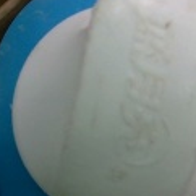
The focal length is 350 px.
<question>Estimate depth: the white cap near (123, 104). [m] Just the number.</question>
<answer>0.06</answer>
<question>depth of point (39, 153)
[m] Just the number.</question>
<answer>0.07</answer>
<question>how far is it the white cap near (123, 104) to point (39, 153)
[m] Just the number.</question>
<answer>0.02</answer>
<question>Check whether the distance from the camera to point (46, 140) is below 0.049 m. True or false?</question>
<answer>False</answer>
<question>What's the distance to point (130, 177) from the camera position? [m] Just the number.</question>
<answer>0.06</answer>
